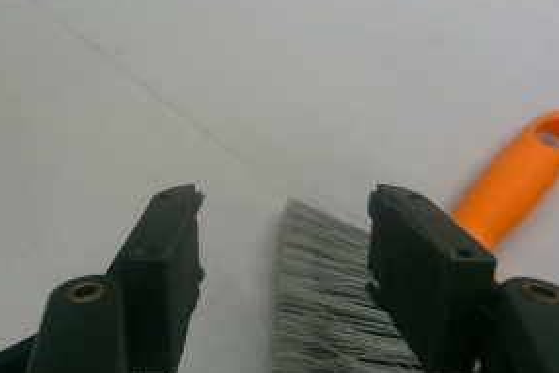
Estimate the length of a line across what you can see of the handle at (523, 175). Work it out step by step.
True size: about 2.6 cm
Opposite edges: (499, 154), (546, 194)
Apparent size = sqrt((546 - 499)^2 + (194 - 154)^2) = 62 px
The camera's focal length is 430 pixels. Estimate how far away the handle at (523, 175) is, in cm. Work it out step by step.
Distance = focal length * true size / apparent size = 430 * 2.6 / 62 = 18.0 cm
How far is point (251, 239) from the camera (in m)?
0.175
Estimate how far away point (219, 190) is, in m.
0.189
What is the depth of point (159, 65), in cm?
24.2
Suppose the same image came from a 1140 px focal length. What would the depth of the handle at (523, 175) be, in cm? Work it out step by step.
Distance = focal length * true size / apparent size = 1140 * 2.6 / 62 = 47.8 cm
